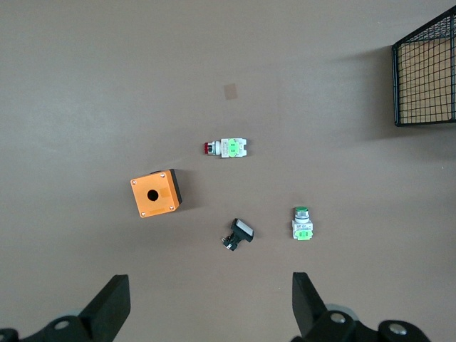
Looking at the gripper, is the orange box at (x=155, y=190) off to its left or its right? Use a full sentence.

From the hand's current position, the orange box at (x=155, y=190) is to the left.

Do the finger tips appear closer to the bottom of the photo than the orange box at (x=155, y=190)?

Yes.

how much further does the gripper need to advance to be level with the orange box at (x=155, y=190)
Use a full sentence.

For the fingertips to be even with the orange box at (x=155, y=190), the arm must advance 14 in.

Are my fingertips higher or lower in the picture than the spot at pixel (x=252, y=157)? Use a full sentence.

In the picture, the fingertips appear lower than the spot at pixel (x=252, y=157).

